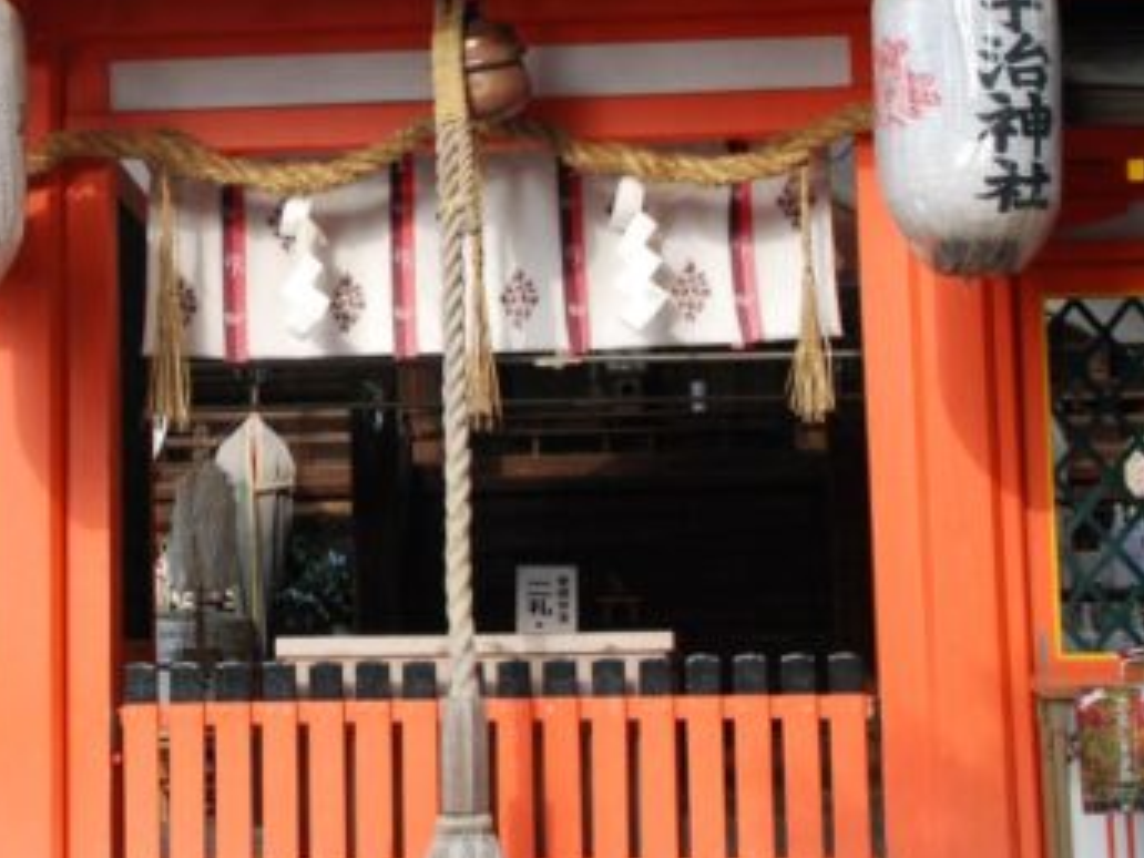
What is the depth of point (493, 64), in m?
7.57
